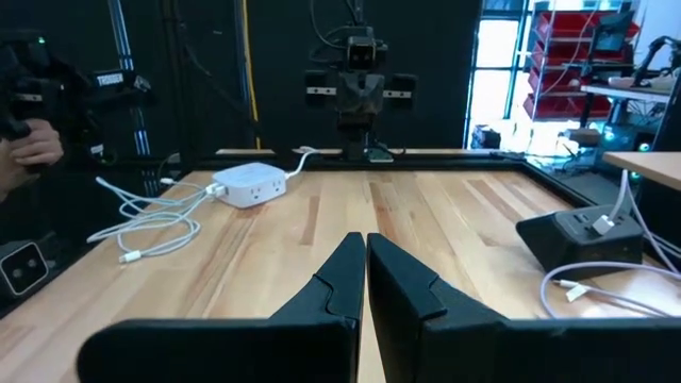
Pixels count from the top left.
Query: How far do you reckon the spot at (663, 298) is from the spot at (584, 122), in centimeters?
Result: 380.4
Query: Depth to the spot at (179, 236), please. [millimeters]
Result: 479
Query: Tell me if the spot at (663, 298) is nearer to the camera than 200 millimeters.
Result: no
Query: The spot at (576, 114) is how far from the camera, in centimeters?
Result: 357.2
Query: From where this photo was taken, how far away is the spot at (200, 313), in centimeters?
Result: 33.9
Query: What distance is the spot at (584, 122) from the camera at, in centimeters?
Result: 341.2
